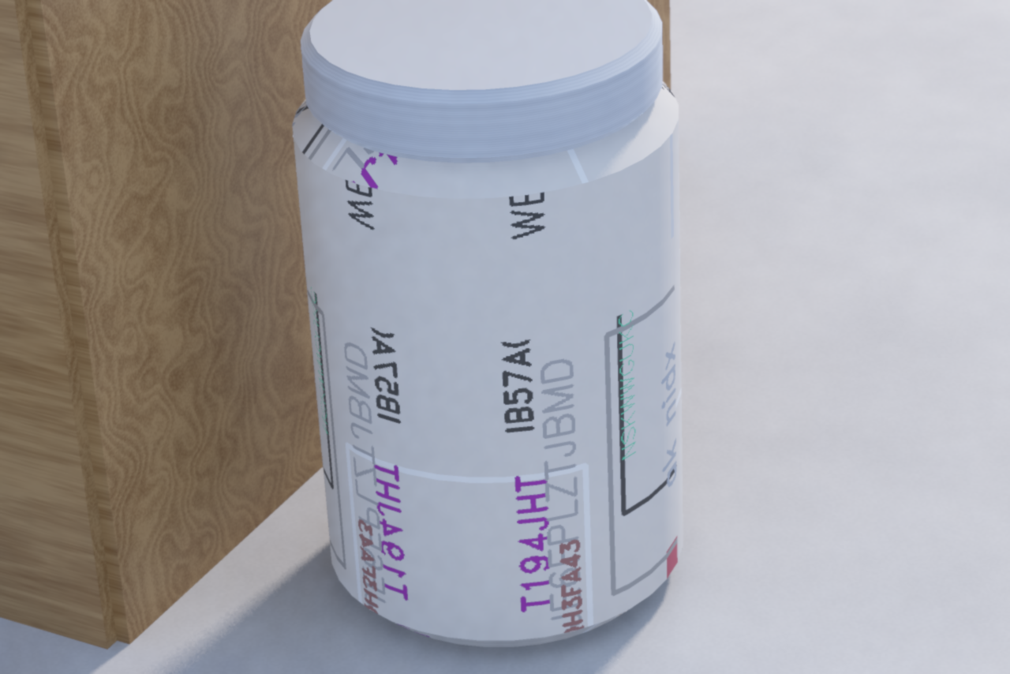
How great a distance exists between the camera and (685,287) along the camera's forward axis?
26.57 inches

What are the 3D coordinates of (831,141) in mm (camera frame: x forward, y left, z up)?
(752, -97, 58)

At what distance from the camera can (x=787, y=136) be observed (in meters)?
0.757

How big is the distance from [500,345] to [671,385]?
49mm

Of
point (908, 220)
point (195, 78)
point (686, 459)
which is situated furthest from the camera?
point (908, 220)

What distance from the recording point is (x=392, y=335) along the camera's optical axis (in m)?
0.499

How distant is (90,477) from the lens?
0.523 m

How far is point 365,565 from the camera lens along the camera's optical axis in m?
0.534

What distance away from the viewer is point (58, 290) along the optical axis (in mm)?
500

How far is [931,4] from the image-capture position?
0.845 meters

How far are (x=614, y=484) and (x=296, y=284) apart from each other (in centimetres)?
9.9

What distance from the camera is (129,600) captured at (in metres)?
0.539

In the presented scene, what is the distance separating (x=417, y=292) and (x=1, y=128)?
0.086 m

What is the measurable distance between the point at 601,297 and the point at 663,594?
0.278 ft

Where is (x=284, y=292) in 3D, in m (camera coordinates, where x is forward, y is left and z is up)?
(0.571, 0.050, 0.010)

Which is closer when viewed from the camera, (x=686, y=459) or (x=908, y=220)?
(x=686, y=459)

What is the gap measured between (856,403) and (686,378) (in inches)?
1.71

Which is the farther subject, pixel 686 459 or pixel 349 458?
pixel 686 459

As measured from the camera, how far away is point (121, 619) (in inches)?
21.25

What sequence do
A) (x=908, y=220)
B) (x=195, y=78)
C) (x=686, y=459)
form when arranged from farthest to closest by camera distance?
(x=908, y=220) > (x=686, y=459) > (x=195, y=78)

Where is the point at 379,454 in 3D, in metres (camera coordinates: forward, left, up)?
(0.515, 0.025, -0.024)

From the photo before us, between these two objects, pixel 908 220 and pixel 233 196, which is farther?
pixel 908 220

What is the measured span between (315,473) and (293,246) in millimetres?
60
